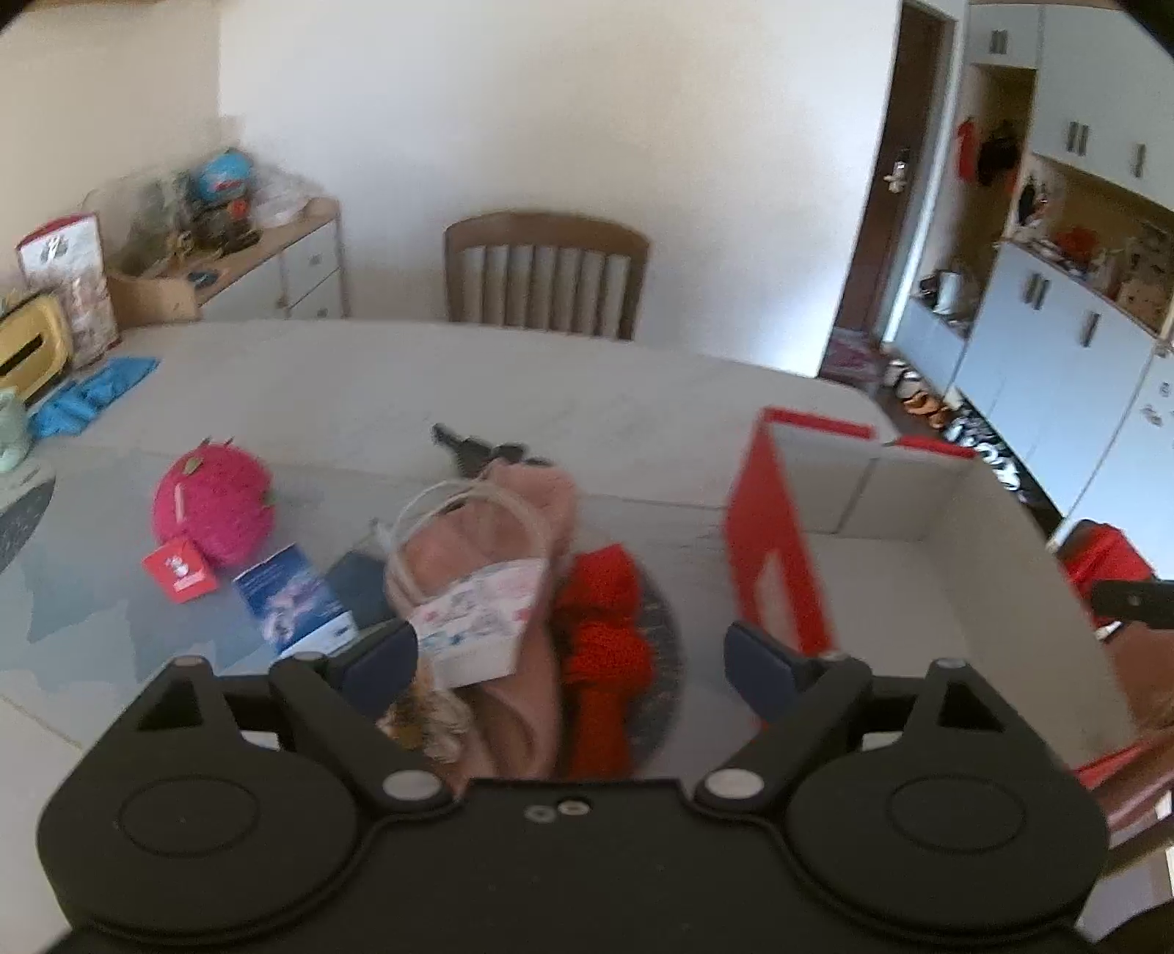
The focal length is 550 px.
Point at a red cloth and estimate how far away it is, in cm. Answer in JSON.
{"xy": [609, 664], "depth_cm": 28.0}
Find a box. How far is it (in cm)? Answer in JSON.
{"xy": [899, 558], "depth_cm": 41.6}
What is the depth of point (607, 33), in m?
0.888
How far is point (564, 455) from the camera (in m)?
0.490
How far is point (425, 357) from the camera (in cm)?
61.0
